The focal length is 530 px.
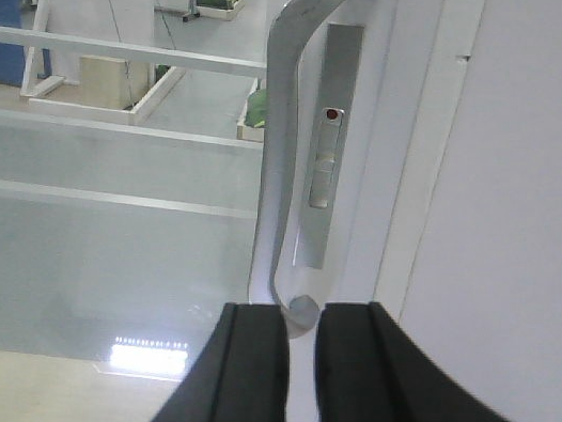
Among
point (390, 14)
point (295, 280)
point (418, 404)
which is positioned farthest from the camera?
point (295, 280)

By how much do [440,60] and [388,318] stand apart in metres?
0.327

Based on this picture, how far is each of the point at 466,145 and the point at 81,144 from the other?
0.318 meters

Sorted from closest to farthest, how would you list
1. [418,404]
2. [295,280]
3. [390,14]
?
[418,404] → [390,14] → [295,280]

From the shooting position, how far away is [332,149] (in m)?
0.428

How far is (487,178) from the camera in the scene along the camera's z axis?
17.19 inches

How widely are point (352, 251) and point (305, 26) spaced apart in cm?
21.2

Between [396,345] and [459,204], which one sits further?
[459,204]

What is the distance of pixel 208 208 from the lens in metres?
0.488

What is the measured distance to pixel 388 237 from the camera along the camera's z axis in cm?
46.3

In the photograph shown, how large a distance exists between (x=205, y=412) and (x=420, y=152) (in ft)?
1.231

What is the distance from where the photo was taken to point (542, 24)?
1.227 ft

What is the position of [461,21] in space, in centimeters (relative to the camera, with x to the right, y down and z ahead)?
(12.9, -13.6, 37.4)

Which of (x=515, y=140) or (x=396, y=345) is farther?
(x=515, y=140)

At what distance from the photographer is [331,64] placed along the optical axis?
0.395 m

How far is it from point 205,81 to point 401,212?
19.6 cm

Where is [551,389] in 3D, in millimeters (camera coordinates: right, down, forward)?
(284, 187, 552)

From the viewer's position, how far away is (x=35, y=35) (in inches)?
15.74

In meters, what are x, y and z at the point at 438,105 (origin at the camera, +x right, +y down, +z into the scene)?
(0.122, -0.082, 0.404)

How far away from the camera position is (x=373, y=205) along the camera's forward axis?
0.447 meters

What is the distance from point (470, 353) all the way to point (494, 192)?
0.183 m

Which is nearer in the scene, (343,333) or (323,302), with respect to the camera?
(343,333)

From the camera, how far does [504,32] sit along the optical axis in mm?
378
